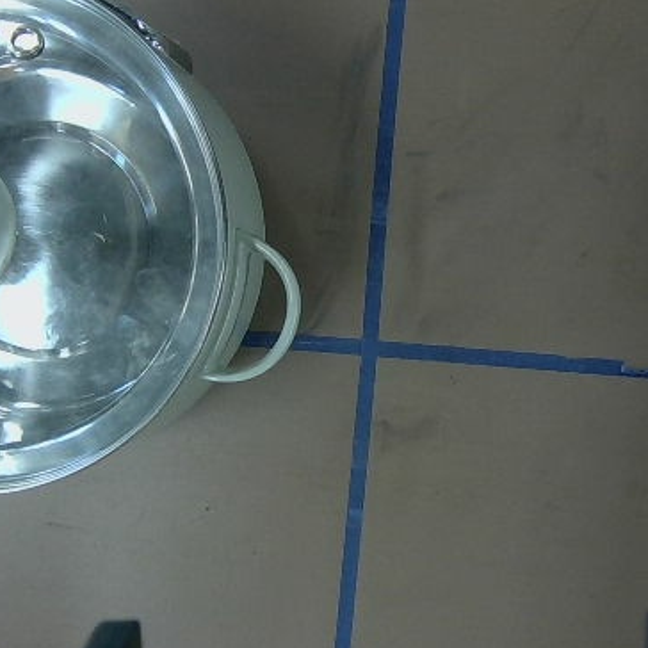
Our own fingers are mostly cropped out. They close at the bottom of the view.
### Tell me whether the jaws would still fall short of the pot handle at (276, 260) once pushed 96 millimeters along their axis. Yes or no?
Yes.

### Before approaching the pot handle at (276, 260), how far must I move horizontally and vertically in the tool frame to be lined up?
Left by 36 millimeters / up by 69 millimeters.

